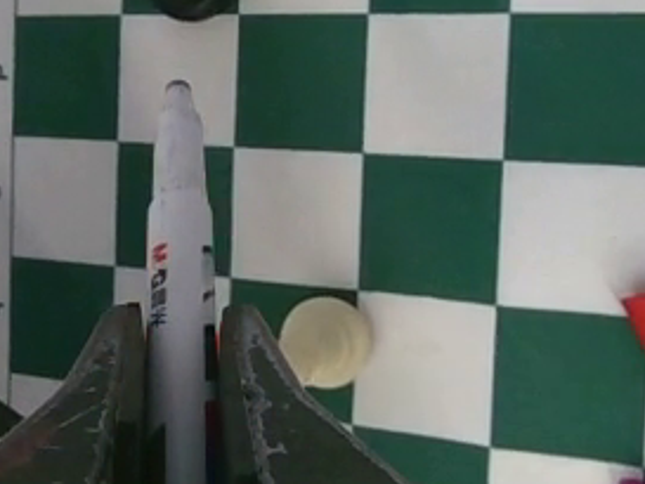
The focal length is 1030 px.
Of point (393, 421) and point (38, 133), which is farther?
point (38, 133)

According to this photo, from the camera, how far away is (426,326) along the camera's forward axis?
0.275 meters

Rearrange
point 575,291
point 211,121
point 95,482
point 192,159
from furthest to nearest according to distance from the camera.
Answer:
point 211,121, point 575,291, point 192,159, point 95,482

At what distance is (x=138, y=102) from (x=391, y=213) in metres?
0.081

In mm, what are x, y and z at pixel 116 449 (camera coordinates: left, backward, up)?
(18, -90, -18)

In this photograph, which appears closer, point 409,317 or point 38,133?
point 409,317

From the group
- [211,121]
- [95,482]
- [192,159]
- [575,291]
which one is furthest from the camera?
[211,121]

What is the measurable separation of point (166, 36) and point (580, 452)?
0.517 ft

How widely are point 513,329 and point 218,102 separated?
0.331 feet

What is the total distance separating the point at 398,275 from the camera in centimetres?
27.6

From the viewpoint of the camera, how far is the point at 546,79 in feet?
0.853

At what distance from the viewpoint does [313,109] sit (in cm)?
27.9

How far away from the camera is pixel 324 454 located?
3.52 inches

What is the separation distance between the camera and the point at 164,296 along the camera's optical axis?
5.34 inches

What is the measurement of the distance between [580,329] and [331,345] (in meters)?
0.063

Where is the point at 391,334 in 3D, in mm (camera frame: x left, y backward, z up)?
(-18, -279, -24)

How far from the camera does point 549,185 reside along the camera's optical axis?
26.3 centimetres

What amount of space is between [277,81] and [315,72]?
1.1 centimetres

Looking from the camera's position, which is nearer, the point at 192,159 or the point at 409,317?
the point at 192,159

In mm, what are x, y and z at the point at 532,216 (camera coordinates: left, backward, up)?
(-52, -264, 7)

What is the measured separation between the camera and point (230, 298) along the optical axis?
0.291 m

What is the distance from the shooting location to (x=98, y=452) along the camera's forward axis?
8.7cm
